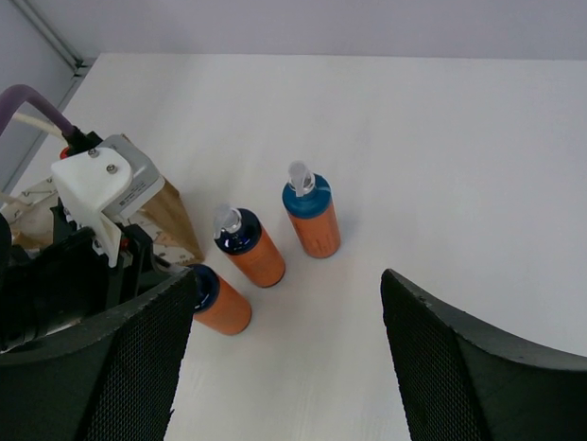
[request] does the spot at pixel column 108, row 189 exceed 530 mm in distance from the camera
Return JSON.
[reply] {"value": false}
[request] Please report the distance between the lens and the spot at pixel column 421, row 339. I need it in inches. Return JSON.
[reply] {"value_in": 4.0}
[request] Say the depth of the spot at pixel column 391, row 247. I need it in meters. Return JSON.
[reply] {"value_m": 0.509}
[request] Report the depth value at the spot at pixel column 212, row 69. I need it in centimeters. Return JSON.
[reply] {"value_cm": 75.9}
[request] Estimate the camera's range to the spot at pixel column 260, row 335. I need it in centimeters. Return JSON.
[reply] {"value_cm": 48.9}
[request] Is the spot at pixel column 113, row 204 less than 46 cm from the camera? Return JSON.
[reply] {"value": true}
